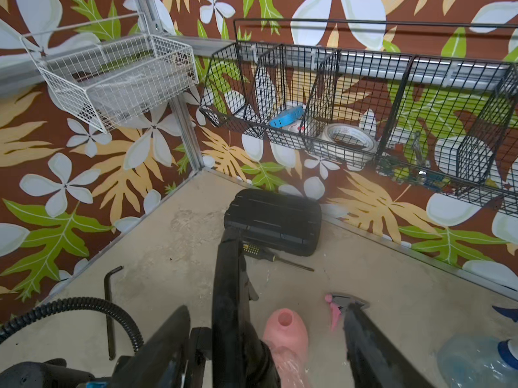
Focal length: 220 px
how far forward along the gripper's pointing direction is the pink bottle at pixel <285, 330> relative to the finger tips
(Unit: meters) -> 0.143 meters
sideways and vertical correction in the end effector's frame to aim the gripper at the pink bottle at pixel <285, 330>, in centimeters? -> 2.8 centimeters right, 22.8 centimeters down
